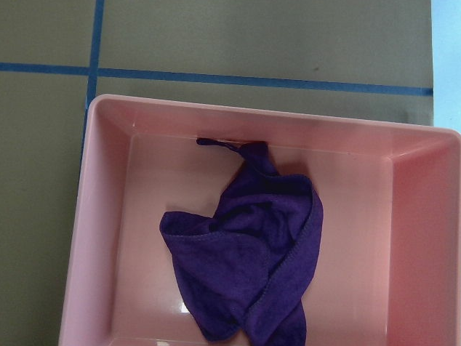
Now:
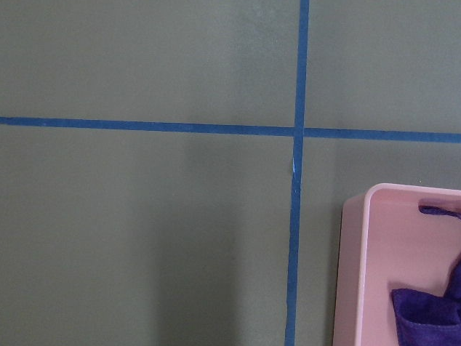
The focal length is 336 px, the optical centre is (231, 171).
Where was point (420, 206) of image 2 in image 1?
[198, 139]
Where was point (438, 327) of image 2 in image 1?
[190, 237]
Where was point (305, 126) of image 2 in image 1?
[99, 66]
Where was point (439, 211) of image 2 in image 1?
[211, 141]
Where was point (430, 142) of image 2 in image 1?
[211, 83]
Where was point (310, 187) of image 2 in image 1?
hidden
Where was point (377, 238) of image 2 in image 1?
[158, 167]
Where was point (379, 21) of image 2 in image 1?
out of view
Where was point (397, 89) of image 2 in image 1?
[184, 35]
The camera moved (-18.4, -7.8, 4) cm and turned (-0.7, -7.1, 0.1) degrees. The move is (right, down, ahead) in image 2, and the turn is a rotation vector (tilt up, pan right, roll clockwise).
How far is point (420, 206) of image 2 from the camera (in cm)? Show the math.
Match in image 1: (198, 139)
Lens distortion: small
Without the rotation = (198, 139) rotated by (0.7, 7.1, -0.1) degrees = (240, 135)
Disparity in x = 240 - 420 = -180 px
Pixels from centre = 240 - 231 = 9 px
Depth = (focal length · move right - pixels from centre · move ahead) / disparity = (336 · (-18.4) - 9 · 4) / (-180) = (-6182.4 - 36) / (-180) = -6218.4 / (-180) = 34.5 cm
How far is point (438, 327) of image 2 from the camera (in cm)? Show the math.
Match in image 1: (190, 237)
Lens distortion: small
Without the rotation = (190, 237) rotated by (0.7, 7.1, -0.1) degrees = (232, 232)
Disparity in x = 232 - 438 = -206 px
Pixels from centre = 232 - 231 = 1 px
Depth = (focal length · move right - pixels from centre · move ahead) / disparity = (336 · (-18.4) - 1 · 4) / (-206) = (-6182.4 - 4) / (-206) = -6186.4 / (-206) = 30.0 cm
